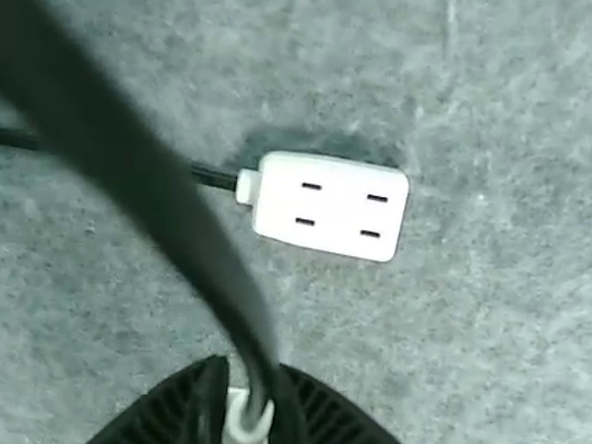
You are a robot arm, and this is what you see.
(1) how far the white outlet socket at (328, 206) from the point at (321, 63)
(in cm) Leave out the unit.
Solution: 4.7
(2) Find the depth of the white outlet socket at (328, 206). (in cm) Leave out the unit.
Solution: 20.2
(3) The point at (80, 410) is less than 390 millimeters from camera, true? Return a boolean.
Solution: True
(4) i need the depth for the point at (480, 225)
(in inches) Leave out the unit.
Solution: 8.5
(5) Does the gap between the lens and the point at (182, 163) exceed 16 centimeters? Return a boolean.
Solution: True
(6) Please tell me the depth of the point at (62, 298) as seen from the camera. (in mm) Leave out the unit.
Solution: 231
